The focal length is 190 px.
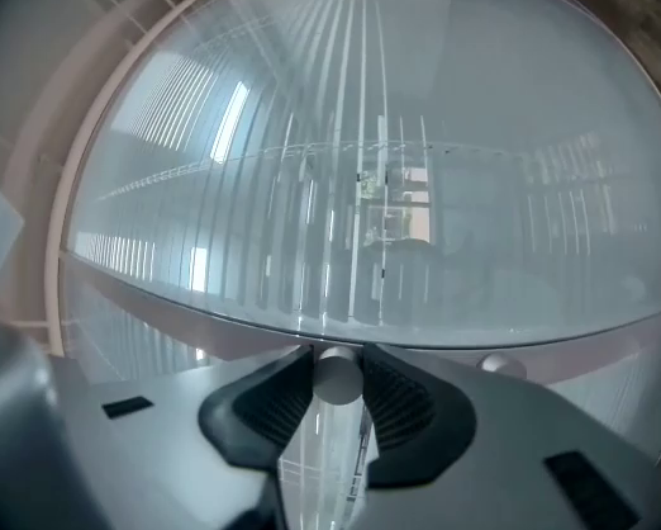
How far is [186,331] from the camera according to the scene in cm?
14.3

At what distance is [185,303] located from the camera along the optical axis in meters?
0.156

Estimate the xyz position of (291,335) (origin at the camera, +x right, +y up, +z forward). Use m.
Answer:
(-0.025, -0.046, 0.121)

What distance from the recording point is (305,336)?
4.81 inches

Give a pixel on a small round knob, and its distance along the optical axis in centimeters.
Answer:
(337, 375), 11.2 centimeters

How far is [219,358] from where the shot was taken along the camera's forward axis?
0.440ft

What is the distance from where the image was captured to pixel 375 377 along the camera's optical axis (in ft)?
0.320

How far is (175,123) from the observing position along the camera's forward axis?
0.199m

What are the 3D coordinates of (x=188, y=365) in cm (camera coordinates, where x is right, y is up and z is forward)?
(-14.4, -10.3, 15.8)

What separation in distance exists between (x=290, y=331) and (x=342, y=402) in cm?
5.8

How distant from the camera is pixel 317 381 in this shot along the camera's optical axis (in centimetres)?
11.3

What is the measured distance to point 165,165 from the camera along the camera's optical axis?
0.191m

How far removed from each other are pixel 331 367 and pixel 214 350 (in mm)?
96
